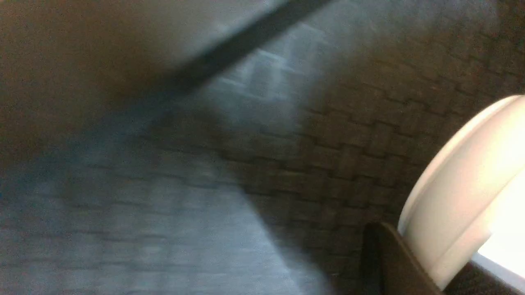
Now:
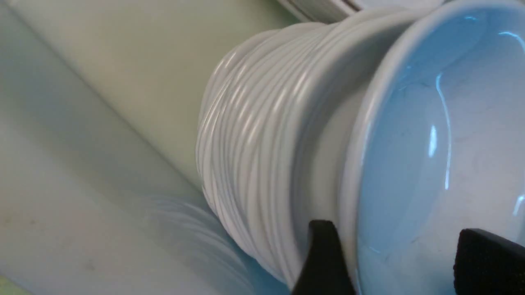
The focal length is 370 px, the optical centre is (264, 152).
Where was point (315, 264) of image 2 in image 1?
on the gripper
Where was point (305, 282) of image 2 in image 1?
on the gripper
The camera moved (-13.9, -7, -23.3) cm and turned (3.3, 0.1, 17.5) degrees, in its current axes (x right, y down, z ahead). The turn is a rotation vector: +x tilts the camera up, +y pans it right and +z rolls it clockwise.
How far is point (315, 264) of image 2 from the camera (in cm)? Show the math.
Match in image 1: it moves with the camera, so can't triangulate
Estimated depth ≈ 8.6 cm
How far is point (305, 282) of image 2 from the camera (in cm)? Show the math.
Match in image 1: it moves with the camera, so can't triangulate
Estimated depth ≈ 7.8 cm
